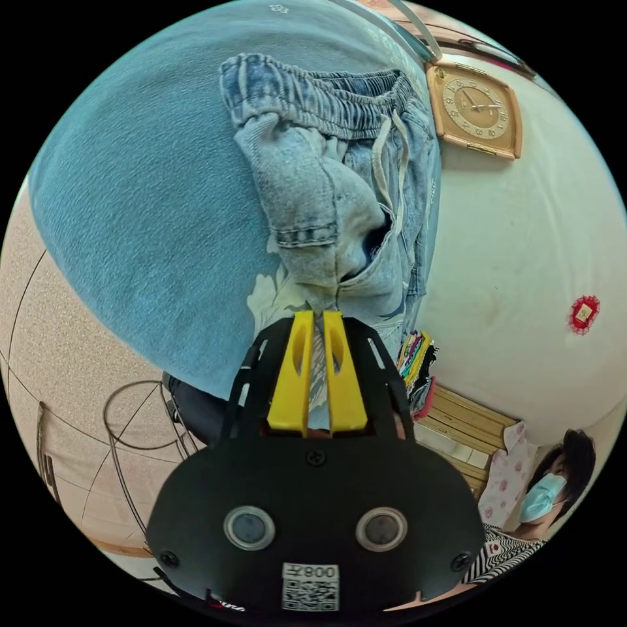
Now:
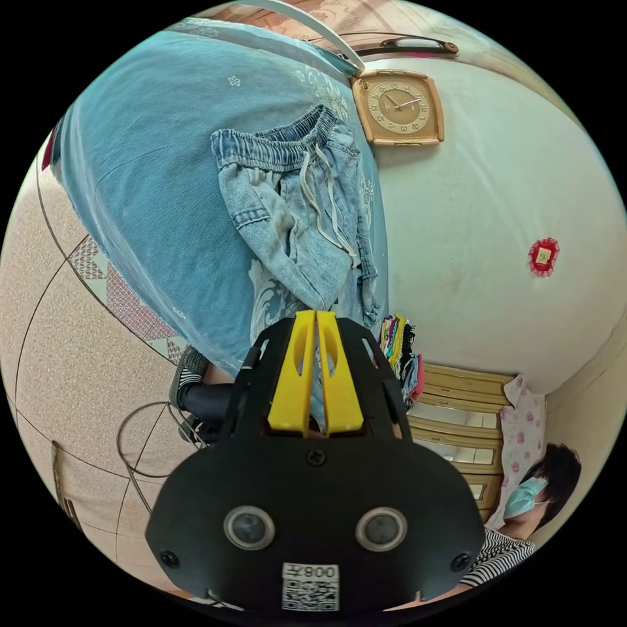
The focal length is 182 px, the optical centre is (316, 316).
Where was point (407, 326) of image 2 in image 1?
[430, 348]
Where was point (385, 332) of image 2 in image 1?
[406, 348]
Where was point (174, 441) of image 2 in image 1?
[162, 418]
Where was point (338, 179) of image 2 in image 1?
[413, 164]
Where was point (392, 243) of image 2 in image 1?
[438, 254]
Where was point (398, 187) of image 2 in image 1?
[459, 195]
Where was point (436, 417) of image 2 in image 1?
[431, 443]
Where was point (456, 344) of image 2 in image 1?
[473, 375]
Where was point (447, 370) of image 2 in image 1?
[456, 398]
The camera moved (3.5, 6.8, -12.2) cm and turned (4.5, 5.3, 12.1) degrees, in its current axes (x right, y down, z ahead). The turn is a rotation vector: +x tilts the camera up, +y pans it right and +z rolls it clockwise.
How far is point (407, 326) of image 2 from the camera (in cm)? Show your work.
Same point in image 1: (430, 348)
Lens distortion: too large to triangulate
Depth by eye ≈ 129.7 cm
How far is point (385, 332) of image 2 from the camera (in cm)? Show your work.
Same point in image 1: (406, 348)
Lens distortion: too large to triangulate
Depth by eye ≈ 134.9 cm
